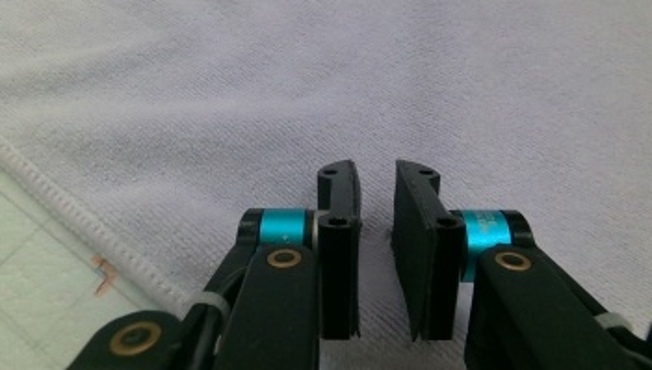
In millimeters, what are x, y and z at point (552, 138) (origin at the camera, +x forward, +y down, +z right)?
(128, -15, 73)

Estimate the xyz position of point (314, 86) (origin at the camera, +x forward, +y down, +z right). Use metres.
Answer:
(0.135, -0.033, -0.004)

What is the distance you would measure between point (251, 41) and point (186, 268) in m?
0.087

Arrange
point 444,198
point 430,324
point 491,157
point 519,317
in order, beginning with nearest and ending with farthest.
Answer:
1. point 519,317
2. point 430,324
3. point 444,198
4. point 491,157

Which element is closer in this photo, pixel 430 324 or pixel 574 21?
pixel 430 324

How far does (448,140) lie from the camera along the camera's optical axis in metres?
0.127

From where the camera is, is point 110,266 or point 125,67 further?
point 125,67

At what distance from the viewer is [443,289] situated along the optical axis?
0.248 feet

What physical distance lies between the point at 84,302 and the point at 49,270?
0.046 ft

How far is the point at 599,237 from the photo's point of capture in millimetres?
113

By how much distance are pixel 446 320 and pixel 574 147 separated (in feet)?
0.275

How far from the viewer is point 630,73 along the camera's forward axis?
140 millimetres

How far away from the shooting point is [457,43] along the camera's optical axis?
14.5 cm

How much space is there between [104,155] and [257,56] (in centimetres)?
5.9

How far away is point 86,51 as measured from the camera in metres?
0.140

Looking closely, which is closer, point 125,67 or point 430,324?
point 430,324

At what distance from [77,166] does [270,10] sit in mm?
86

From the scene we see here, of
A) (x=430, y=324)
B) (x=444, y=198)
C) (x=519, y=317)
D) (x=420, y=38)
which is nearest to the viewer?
(x=519, y=317)

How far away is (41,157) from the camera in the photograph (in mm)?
122

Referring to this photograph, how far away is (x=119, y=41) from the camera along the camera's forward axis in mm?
143

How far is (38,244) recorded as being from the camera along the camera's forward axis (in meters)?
0.110

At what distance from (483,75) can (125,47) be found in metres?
0.126

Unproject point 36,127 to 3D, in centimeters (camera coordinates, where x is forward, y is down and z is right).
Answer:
(12.7, -1.8, -9.0)
